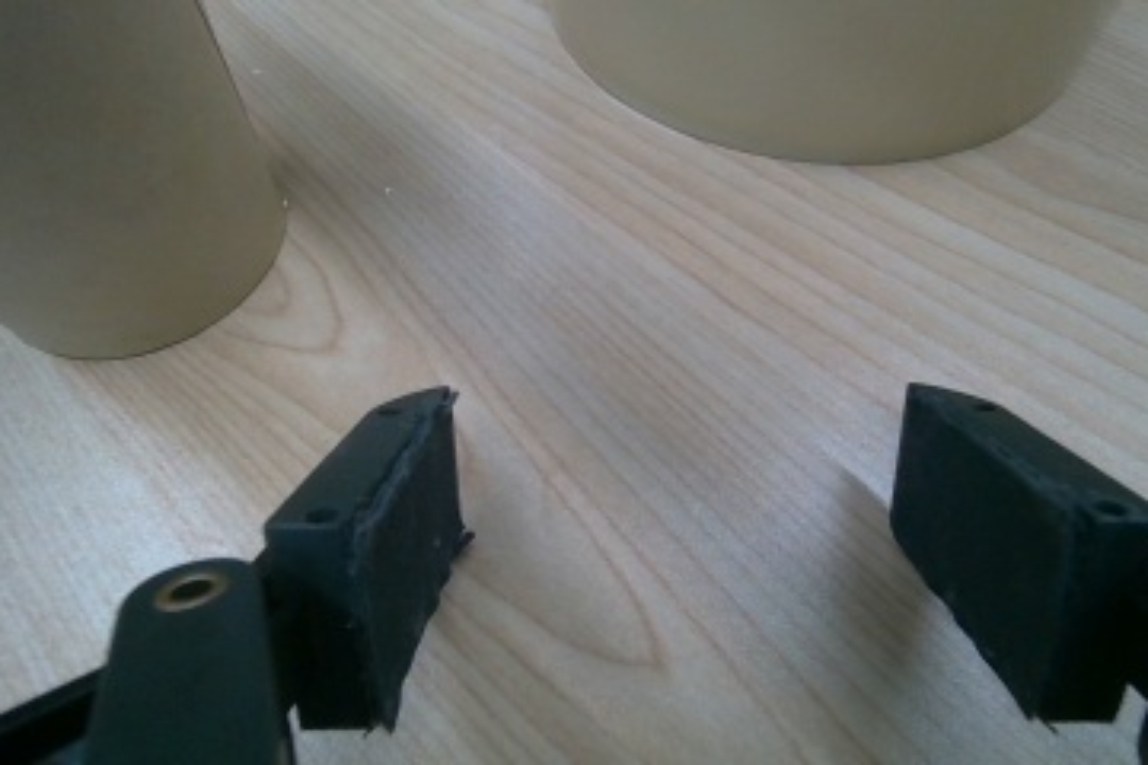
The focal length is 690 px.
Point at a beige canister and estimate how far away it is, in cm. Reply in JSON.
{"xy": [824, 81], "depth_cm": 12.9}
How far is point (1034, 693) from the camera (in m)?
0.068
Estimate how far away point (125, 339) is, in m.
0.117
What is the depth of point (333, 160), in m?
0.146
